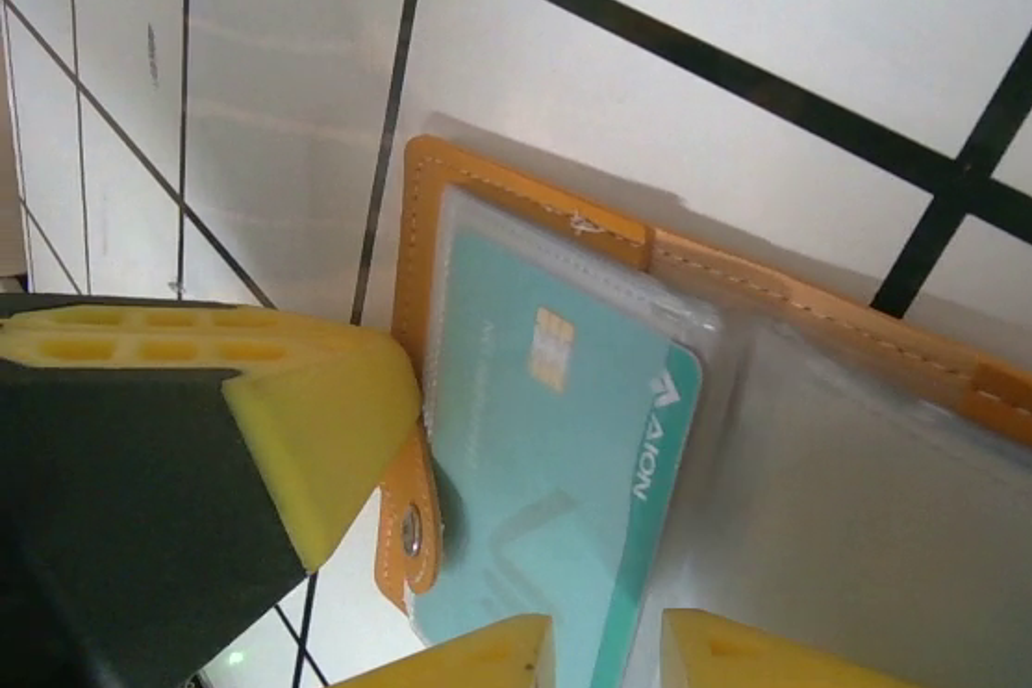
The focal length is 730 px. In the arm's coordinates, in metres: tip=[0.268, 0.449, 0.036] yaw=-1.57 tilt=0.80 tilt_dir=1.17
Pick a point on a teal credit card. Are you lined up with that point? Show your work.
Teal credit card: at (556, 483)
Going straight down, the gripper lands at: (660, 617)
Offset right in the picture: about -0.019 m
Offset up in the picture: about 0.015 m
Picture right, in the arm's axes = (cos(yaw), sin(yaw)) = (cos(-1.57), sin(-1.57)) = (0.001, -1.000)
Picture up, in the arm's axes = (-sin(yaw), cos(yaw)) = (1.000, 0.001)
Move = offset right * picture right + offset up * picture up = -0.019 * (0.001, -1.000) + 0.015 * (1.000, 0.001) = (0.015, 0.019) m
Target = tip + move = (0.268, 0.449) + (0.015, 0.019) = (0.283, 0.468) m
Length of the move = sqrt(0.015^2 + 0.019^2) = 0.024 m
Lined up (within 0.02 m)? 0.024 >= 0.02, so no
